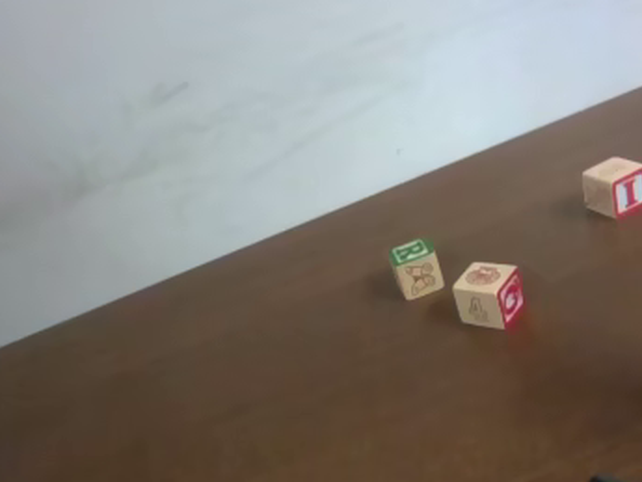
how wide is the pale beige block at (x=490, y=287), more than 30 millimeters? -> yes
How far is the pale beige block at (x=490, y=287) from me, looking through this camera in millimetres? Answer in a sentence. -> Relative to the camera, the pale beige block at (x=490, y=287) sits at a depth of 366 millimeters.
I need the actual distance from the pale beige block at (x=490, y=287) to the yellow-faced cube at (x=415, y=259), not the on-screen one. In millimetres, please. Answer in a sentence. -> The vector from the pale beige block at (x=490, y=287) to the yellow-faced cube at (x=415, y=259) has a length of 70 millimeters.
